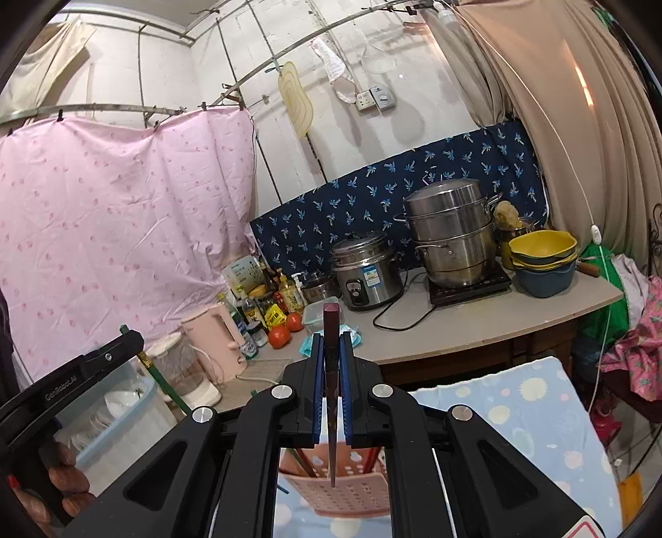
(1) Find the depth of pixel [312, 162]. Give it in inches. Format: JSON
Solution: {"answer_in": 48.3}
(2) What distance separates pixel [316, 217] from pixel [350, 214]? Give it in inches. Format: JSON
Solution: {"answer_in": 6.7}
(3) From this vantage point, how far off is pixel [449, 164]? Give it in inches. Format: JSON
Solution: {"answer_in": 36.6}
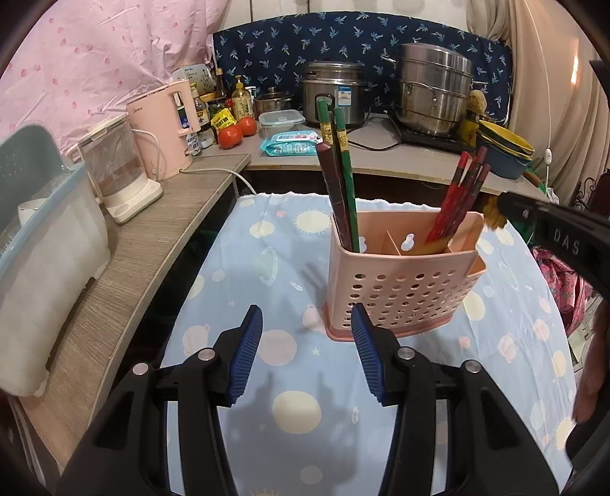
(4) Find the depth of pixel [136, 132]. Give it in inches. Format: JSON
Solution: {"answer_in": 16.3}
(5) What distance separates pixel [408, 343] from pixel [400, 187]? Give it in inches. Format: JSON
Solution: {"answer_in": 20.6}
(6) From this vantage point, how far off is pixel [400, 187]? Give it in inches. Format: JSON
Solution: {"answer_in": 25.9}
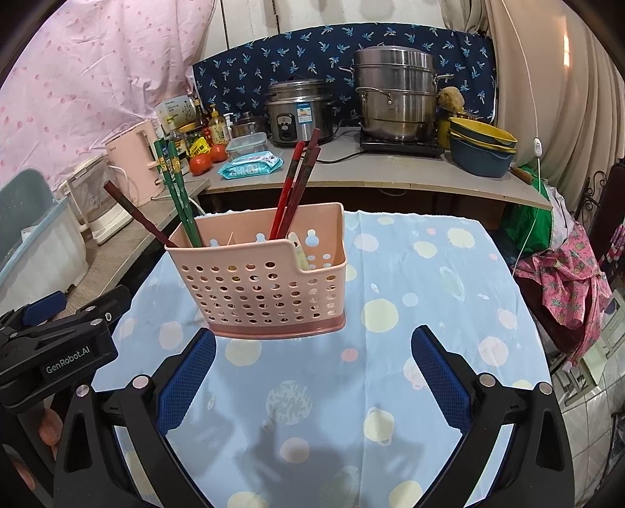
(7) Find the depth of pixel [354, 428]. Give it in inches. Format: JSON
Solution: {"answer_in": 8.1}
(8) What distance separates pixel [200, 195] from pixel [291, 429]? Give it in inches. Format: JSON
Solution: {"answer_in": 26.5}
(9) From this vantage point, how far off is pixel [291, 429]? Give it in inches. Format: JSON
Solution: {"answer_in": 8.3}
